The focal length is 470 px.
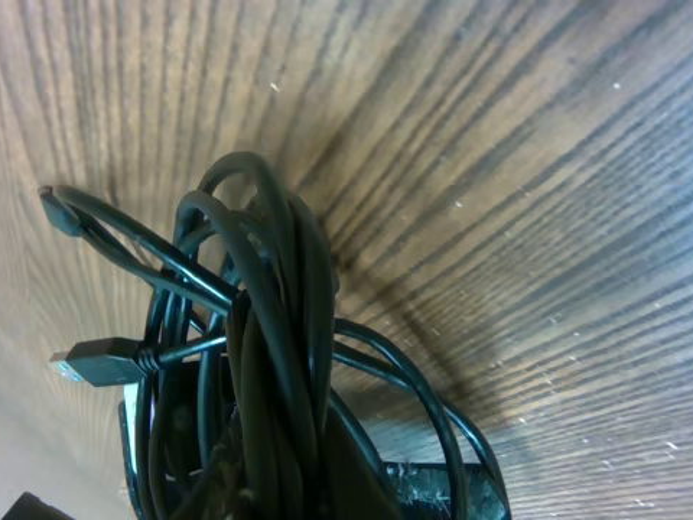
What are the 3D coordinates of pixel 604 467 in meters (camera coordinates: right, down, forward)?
(0.081, 0.065, 0.155)

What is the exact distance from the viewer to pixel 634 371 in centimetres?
12.8

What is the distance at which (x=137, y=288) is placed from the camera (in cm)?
22.5

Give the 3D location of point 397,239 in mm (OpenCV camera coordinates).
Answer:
(14, -6, 134)

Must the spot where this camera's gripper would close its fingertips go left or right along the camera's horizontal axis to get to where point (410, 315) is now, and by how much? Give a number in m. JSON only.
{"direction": "right", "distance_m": 0.029}

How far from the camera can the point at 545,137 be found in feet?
0.331

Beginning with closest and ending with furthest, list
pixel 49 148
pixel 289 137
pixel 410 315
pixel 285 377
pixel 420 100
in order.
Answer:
pixel 285 377
pixel 420 100
pixel 289 137
pixel 410 315
pixel 49 148

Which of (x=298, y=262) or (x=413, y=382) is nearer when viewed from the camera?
(x=298, y=262)

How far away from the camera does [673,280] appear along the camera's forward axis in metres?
0.108

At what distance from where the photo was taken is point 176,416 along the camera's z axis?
0.157 metres

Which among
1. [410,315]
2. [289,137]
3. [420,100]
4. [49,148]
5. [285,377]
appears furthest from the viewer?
[49,148]

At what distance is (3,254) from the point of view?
0.286 meters

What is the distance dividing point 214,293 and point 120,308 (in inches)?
6.15

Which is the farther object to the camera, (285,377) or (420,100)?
(420,100)

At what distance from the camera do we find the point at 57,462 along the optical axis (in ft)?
2.333

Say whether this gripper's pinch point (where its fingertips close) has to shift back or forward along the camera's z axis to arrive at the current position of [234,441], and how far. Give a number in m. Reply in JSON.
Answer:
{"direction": "back", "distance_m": 0.018}

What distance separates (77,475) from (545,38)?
2.897 ft

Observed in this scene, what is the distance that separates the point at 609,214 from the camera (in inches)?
4.14

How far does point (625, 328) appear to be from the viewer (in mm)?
121

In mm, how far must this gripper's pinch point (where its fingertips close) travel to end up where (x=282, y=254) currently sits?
36

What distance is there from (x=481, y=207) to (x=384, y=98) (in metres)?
0.035

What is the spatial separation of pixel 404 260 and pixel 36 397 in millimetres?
569

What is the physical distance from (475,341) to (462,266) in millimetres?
29

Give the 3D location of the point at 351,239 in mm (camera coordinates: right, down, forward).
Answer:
(1, -6, 142)

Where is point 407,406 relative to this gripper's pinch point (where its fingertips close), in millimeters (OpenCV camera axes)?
(32, 22, 89)

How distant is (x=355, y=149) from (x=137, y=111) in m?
0.079

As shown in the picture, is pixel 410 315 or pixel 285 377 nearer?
pixel 285 377
